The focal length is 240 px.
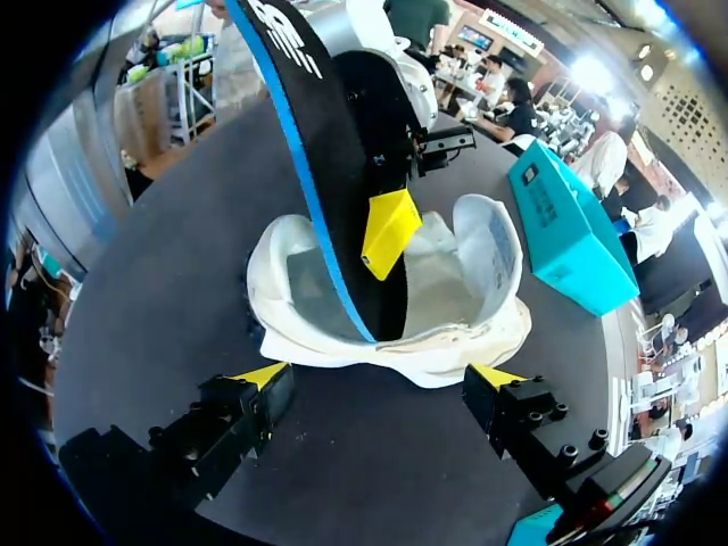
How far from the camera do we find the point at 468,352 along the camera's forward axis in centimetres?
18.9

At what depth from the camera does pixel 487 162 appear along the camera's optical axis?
543 mm

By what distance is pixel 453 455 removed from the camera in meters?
0.191

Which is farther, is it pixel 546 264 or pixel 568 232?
pixel 546 264

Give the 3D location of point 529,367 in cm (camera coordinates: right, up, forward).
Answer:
(20.9, -12.4, 27.2)

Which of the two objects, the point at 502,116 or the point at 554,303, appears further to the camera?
the point at 502,116

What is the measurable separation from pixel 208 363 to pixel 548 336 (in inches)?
17.90

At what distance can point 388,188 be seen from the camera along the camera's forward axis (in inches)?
4.61

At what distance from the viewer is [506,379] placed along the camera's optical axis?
8.3cm

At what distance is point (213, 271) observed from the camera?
205 millimetres

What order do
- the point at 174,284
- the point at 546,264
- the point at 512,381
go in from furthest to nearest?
1. the point at 546,264
2. the point at 174,284
3. the point at 512,381

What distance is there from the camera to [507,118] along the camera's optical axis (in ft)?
4.187

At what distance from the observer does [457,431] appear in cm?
20.6

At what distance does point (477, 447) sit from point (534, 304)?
0.801ft

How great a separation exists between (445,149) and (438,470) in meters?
0.283

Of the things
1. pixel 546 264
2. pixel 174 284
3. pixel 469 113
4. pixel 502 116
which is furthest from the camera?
pixel 502 116

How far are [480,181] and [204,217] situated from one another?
51.4 centimetres

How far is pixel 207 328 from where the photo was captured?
0.587ft

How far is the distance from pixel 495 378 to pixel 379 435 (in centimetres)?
14.9

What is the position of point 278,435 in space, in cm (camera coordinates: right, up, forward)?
(-8.6, -13.2, 15.9)

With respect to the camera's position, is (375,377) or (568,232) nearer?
(375,377)

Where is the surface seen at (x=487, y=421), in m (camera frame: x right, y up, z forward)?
(0.045, -0.059, 0.080)

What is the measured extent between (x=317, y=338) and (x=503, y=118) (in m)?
3.414
